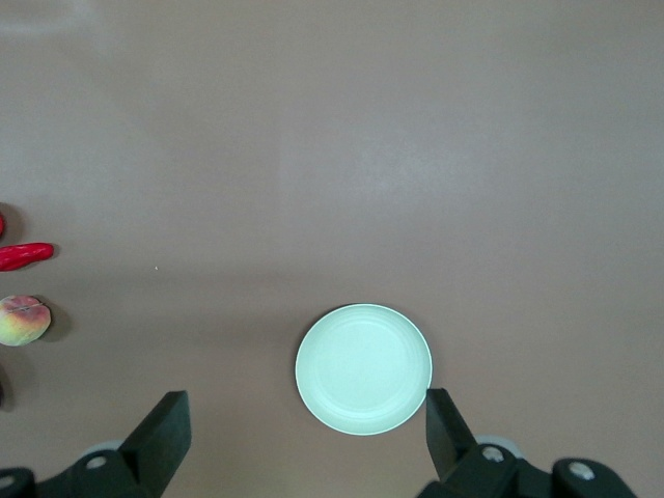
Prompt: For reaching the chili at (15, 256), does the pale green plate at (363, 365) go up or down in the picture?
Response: up

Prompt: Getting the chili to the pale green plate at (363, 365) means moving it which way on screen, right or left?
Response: right

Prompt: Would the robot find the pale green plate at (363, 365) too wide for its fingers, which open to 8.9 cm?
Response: Yep

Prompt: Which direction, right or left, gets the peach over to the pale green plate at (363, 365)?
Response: right

